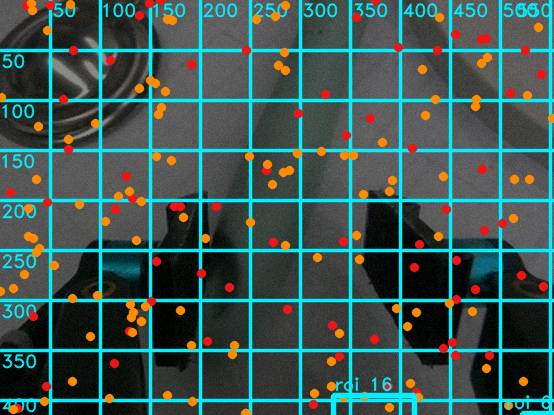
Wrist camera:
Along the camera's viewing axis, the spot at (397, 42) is 15 centimetres out.
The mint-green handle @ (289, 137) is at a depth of 10 centimetres.
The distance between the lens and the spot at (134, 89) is 14 centimetres.
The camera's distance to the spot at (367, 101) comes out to 14 centimetres.
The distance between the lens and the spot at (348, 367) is 10 centimetres.
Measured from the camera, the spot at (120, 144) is 13 centimetres away.
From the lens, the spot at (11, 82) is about 14 centimetres away.
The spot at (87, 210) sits 12 centimetres from the camera.
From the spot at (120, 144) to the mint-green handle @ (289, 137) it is 7 centimetres.
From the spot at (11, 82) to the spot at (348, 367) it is 16 centimetres.
